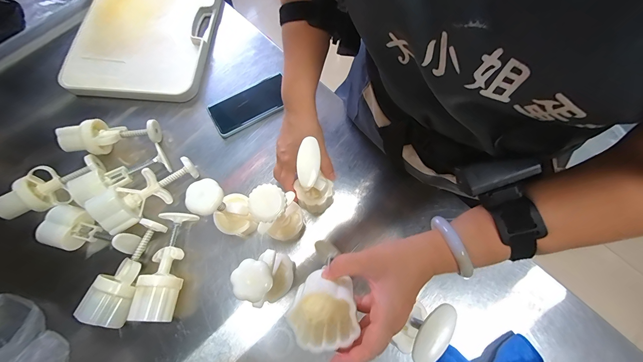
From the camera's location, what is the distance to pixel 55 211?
441mm

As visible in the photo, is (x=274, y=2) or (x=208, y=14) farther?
(x=274, y=2)

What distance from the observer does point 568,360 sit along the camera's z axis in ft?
1.28

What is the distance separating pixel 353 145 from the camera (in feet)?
1.65

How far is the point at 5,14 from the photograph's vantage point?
0.93 meters

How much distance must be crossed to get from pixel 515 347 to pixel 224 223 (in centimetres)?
45.8

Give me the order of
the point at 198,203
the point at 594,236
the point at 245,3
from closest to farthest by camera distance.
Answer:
the point at 594,236, the point at 198,203, the point at 245,3

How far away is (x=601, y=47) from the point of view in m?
0.16

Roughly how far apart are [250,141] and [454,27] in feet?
1.29

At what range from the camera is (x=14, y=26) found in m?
0.96

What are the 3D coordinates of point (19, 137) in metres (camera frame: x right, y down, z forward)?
(-0.870, -0.126, 0.783)

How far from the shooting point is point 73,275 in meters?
0.45

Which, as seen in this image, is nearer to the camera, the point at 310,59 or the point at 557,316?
the point at 310,59

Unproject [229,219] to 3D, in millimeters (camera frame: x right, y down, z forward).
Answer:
(-141, 58, 415)

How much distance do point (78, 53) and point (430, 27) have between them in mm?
684

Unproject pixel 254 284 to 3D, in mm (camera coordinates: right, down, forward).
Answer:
(-68, 105, 275)

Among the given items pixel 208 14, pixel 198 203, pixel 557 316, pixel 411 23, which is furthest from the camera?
pixel 208 14

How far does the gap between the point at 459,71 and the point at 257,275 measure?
10.24 inches

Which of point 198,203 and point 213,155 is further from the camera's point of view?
point 213,155

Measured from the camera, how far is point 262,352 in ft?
1.31

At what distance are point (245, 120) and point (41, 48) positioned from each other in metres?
0.63

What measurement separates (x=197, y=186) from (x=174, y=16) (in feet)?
1.61

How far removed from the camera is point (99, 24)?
0.57 m
